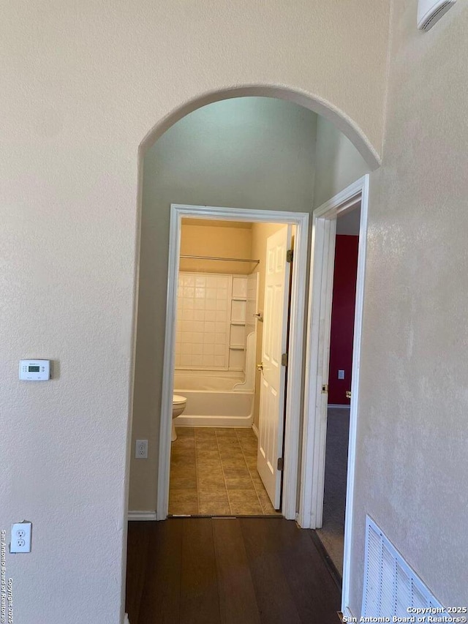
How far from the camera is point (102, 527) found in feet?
5.44

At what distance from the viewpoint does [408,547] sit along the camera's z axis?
1.44 meters

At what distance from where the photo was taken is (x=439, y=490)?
1.27m

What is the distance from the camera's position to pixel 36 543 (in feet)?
5.36

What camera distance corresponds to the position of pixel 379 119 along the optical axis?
1.76 metres

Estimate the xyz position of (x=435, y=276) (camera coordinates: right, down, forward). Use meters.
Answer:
(0.64, -0.11, 1.36)

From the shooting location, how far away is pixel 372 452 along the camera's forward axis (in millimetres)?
1748

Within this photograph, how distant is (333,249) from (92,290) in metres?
1.69

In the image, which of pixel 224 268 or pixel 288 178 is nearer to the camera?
pixel 288 178

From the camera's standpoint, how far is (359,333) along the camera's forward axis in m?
1.94

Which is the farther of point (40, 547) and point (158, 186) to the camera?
point (158, 186)

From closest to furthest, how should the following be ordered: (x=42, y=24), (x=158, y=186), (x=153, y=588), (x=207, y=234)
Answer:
(x=42, y=24) < (x=153, y=588) < (x=158, y=186) < (x=207, y=234)

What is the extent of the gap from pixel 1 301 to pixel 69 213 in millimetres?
421

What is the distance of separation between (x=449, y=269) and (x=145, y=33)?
1.42 metres

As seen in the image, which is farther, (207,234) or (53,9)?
(207,234)

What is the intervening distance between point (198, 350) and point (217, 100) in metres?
4.26

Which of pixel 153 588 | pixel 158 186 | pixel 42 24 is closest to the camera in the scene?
pixel 42 24

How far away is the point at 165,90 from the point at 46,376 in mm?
1192

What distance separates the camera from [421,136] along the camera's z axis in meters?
1.47

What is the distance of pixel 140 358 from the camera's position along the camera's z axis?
2.75 meters

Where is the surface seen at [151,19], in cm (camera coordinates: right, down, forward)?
(-32, -113, 166)

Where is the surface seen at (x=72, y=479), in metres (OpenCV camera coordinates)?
(-0.63, 0.65, 1.65)

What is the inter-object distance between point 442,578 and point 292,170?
2341 mm
